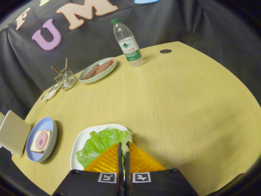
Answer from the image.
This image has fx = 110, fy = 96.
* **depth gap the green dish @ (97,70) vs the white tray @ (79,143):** 28 cm.
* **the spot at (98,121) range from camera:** 27 cm.
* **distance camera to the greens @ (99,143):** 17 cm.
